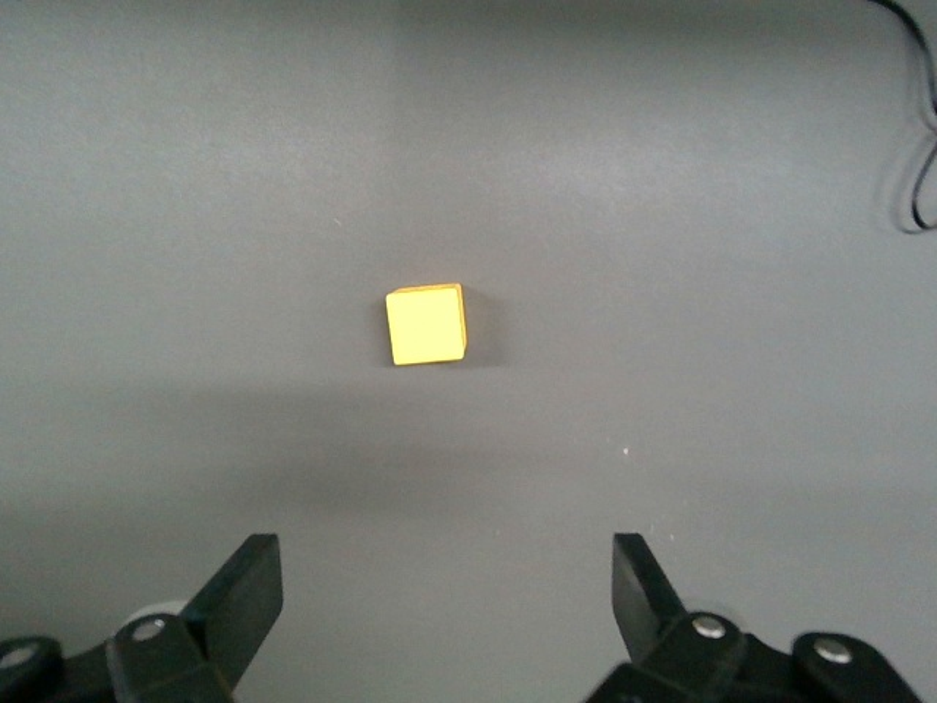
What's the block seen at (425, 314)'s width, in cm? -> 5.3 cm.
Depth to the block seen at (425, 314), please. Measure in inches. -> 15.7 in.
